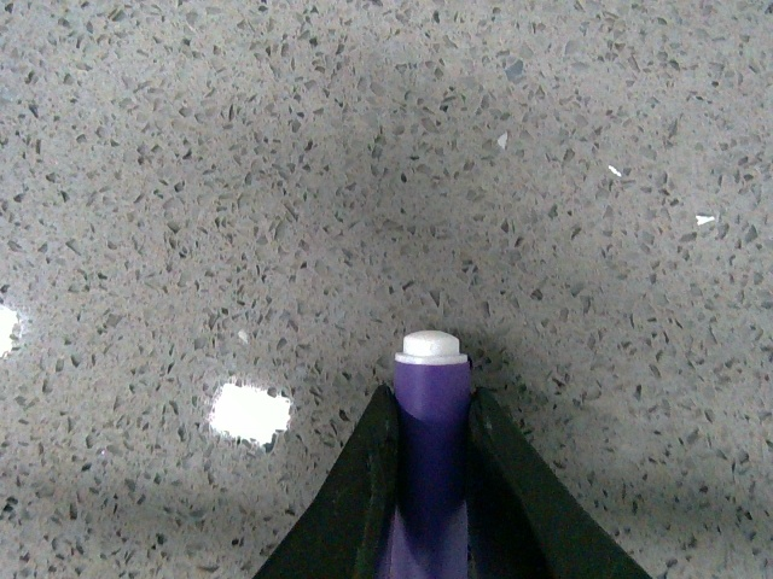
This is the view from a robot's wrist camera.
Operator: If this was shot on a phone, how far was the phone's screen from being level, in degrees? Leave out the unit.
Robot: 7
